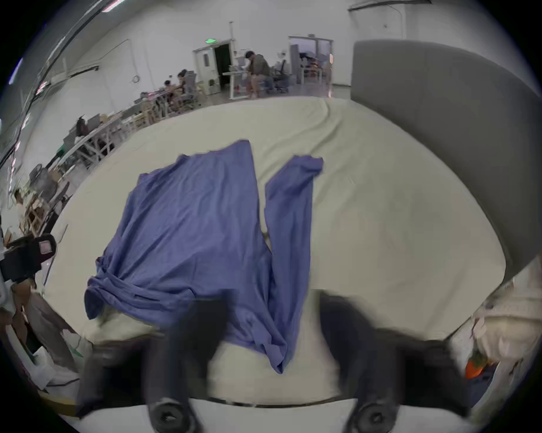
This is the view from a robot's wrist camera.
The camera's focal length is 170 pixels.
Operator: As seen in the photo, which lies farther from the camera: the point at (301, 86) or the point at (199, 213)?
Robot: point at (301, 86)
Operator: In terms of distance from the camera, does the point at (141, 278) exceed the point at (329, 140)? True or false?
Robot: False
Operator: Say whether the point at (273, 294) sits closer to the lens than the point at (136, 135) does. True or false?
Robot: True
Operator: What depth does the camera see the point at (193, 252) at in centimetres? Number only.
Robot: 24.9
